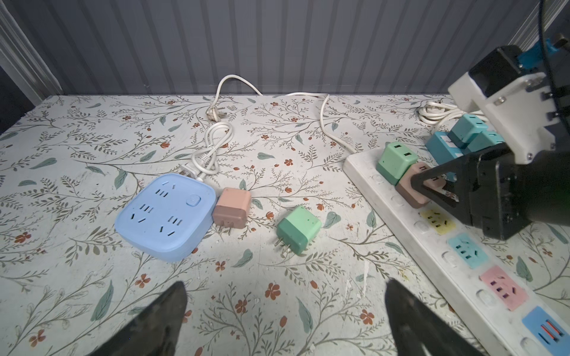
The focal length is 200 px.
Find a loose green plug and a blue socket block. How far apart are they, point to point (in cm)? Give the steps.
Loose green plug: at (297, 229), depth ≈ 24.8 cm
Blue socket block: at (166, 212), depth ≈ 24.6 cm
Gap across the image ≈ 16.3 cm
Depth gap = 24.8 − 24.6 = 0.2 cm
Straight-line distance = √(gap across the image² + depth gap²) = √(16.3² + 0.2²) = 16.3 cm
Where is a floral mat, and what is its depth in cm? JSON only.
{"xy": [92, 123], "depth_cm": 39.2}
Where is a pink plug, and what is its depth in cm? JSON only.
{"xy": [407, 189], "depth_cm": 27.3}
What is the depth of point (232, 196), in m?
0.273
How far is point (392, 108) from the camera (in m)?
0.517
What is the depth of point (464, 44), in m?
0.544
